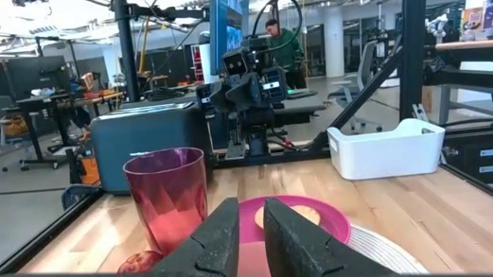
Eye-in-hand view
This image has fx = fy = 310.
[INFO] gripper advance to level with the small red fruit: 16.2 centimeters
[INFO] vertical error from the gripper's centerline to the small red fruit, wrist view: 15.6 centimeters down
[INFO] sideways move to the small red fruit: 9.7 centimeters left
